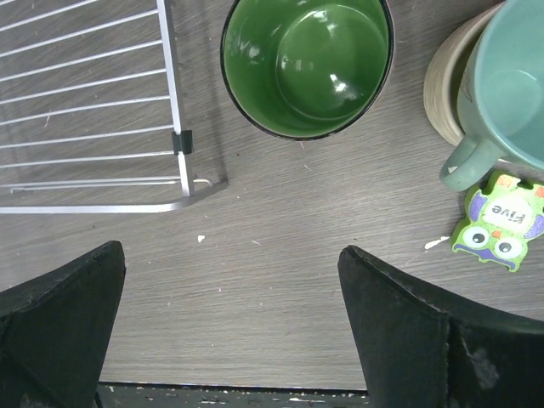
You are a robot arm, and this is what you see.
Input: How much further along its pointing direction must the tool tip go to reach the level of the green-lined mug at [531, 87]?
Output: Around 0.109 metres.
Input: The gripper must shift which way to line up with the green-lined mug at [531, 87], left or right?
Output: Right.
